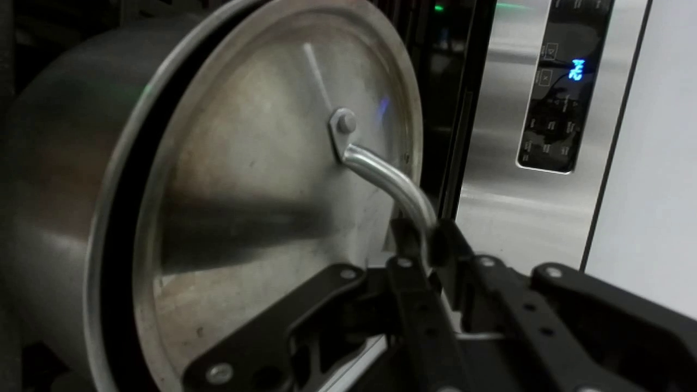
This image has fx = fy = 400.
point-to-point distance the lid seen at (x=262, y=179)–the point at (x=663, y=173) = 530 mm
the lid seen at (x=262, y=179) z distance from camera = 150 mm
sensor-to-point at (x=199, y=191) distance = 132 mm
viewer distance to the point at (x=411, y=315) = 94 mm
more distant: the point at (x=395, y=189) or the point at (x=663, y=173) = The point at (x=663, y=173)
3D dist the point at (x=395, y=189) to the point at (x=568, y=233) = 439 mm
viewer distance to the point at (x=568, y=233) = 515 mm
